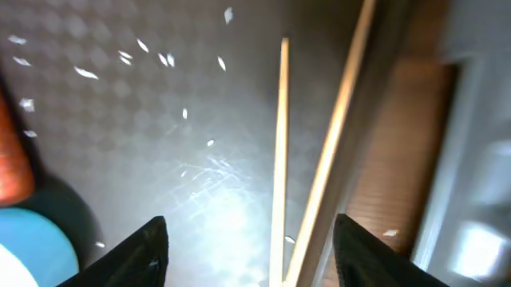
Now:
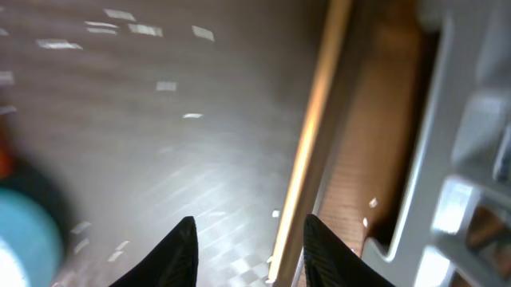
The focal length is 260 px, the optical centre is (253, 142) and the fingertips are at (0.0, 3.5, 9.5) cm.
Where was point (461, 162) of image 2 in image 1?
[482, 208]
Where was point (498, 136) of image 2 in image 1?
out of view
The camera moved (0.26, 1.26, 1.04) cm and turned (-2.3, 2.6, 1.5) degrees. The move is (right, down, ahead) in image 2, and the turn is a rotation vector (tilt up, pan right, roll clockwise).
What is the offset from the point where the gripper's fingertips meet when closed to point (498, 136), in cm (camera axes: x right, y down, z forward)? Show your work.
Match in image 1: out of view, so can't triangulate
Depth by eye ≈ 11.2 cm
Right of the camera ≈ 10.7 cm
Down from the camera ≈ -0.2 cm
From the fingertips = (right, down, depth) − fingertips = (10.7, -0.2, 11.2) − (0.0, 3.5, 9.5) = (10.7, -3.7, 1.7) cm
Between the fingers? no
